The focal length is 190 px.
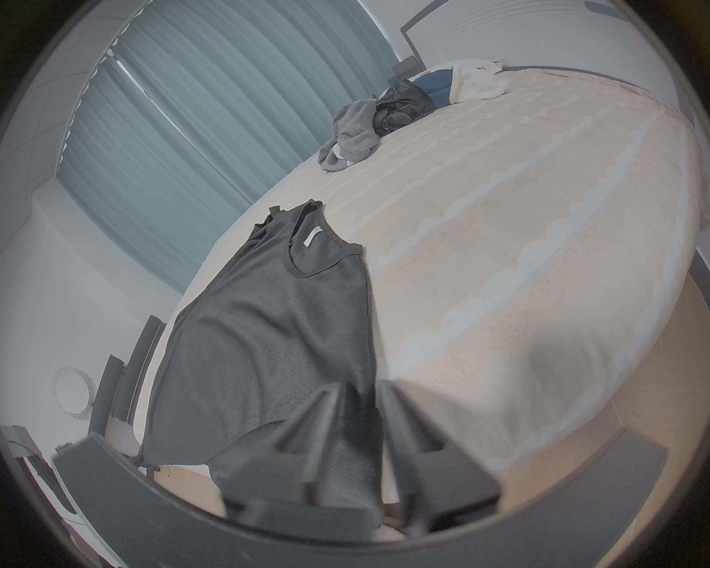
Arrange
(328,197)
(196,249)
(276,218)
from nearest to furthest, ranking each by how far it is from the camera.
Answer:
(328,197) → (276,218) → (196,249)

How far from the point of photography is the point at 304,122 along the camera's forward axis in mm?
1144

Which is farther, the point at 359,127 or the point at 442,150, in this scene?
the point at 359,127

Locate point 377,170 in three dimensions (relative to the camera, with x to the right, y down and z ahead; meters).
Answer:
(0.035, -0.180, 0.274)

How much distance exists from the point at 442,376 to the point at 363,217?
0.18 m

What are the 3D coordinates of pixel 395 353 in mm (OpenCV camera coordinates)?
(23, 39, 104)

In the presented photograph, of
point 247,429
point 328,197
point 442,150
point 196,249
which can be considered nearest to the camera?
point 247,429

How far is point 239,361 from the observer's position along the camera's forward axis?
0.17m

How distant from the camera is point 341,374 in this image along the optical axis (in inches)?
4.20

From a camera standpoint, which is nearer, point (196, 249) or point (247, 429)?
point (247, 429)

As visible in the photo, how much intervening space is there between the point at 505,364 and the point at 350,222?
0.654 feet

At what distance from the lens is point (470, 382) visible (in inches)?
2.93

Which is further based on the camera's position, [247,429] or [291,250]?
[291,250]

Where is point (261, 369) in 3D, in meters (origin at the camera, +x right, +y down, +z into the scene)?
(-0.080, 0.072, 0.146)

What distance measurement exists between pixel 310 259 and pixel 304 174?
0.59 meters

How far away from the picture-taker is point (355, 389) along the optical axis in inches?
3.55

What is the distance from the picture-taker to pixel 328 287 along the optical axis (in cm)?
16.3

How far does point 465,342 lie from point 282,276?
203 mm

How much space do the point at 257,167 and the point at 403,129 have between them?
1.42 m

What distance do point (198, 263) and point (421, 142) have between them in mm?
2375

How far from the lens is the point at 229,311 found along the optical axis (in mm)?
262

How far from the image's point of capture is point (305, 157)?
1.33 m

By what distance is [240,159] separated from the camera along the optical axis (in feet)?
4.01
